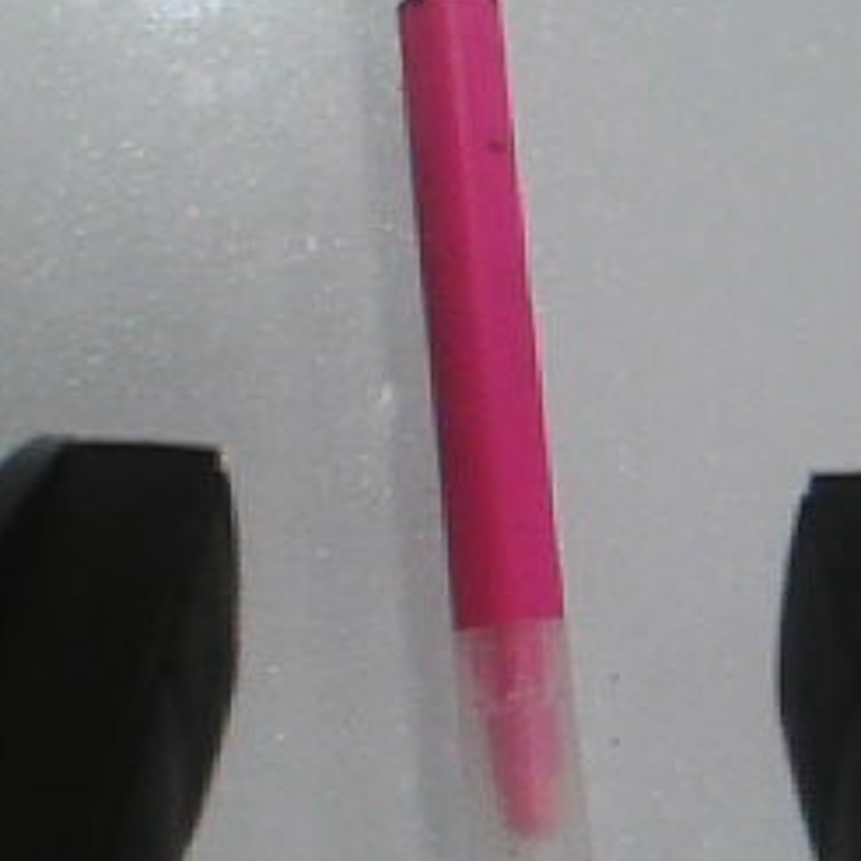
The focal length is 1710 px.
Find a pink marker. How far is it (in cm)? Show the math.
Position in the image: (509, 600)
Endpoints: (444, 482), (548, 472)
Apparent size = √((548 - 444)² + (482 - 472)²) = 104 px
Physical size ≈ 1.4 cm
Depth = focal length × physical size / apparent size = 1710 × 1.4 / 104 = 23.0 cm
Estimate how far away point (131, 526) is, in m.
0.106
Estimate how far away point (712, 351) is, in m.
0.257
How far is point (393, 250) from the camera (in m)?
0.255
